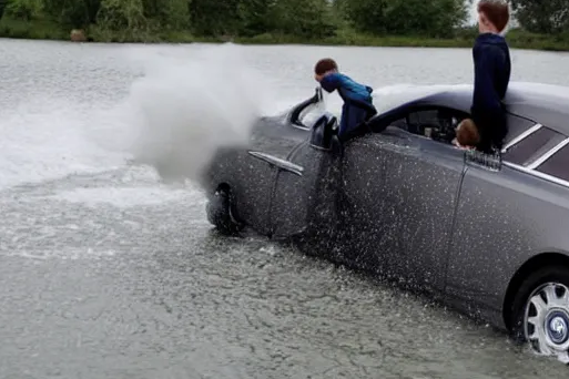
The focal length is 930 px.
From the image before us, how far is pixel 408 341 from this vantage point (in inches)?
226

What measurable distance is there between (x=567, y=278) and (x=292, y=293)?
236 centimetres

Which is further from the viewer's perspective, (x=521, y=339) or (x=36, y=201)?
(x=36, y=201)

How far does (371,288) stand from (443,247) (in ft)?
3.49

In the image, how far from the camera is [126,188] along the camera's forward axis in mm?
11330

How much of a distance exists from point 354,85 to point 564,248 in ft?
8.82

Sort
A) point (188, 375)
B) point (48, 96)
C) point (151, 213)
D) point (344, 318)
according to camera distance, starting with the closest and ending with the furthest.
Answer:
point (188, 375), point (344, 318), point (151, 213), point (48, 96)

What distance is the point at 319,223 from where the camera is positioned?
24.1 feet

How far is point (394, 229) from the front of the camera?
645cm

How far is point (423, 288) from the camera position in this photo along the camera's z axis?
6222 millimetres

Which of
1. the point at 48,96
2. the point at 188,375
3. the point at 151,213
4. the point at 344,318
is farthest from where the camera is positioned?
the point at 48,96

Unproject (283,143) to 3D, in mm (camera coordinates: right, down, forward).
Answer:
(-9, -389, 7882)

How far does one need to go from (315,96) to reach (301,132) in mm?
430

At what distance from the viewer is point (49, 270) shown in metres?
7.42

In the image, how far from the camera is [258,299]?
6.68 meters

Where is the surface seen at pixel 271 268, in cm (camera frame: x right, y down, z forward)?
(-11, 64, 754)

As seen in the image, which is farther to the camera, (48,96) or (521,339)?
(48,96)

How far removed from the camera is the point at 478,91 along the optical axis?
5927 millimetres

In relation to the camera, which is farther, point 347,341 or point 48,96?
point 48,96

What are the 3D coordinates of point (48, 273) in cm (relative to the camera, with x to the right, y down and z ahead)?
(-183, 65, 735)

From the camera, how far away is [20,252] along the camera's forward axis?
316 inches

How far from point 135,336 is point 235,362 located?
0.80 m

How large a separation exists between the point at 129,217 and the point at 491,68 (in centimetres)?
480
